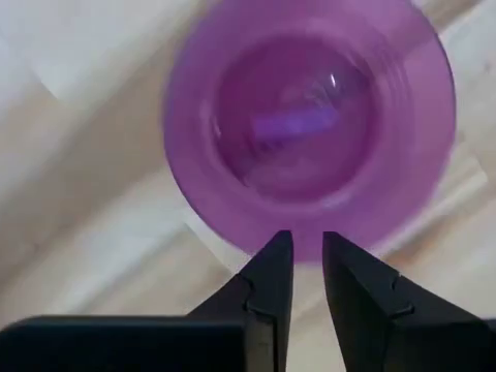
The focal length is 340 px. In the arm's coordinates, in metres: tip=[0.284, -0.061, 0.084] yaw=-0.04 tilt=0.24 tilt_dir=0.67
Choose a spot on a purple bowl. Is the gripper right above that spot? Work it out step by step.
Purple bowl: at (310, 117)
Where the gripper would land: (266, 195)
Gap right in the image ≈ 0.023 m
Gap up in the image ≈ 0.043 m
Image right, in the arm's axes = (cos(yaw), sin(yaw)) = (cos(-0.04), sin(-0.04)) = (0.999, -0.040)
Image up, in the arm's axes = (-sin(yaw), cos(yaw)) = (0.040, 0.999)
Move = gap right · image right + gap up · image up = 0.023 · (0.999, -0.040) + 0.043 · (0.040, 0.999) = (0.025, 0.042) m
Goal = tip + move = (0.284, -0.061) + (0.025, 0.042) = (0.309, -0.019) m
Length of the move = √(0.025² + 0.042²) = 0.049 m
Lined up (within 0.02 m)? 0.049 ≥ 0.02, so no
